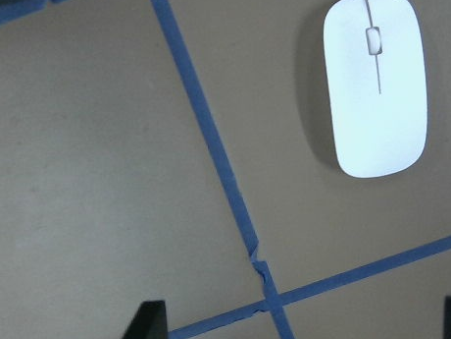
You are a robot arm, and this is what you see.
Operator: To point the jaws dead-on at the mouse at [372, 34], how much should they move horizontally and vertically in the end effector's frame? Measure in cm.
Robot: 4.7 to the right / 11.1 up
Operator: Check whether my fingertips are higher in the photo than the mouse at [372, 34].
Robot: no
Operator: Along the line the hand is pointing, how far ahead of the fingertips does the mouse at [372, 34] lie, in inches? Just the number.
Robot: 4.4
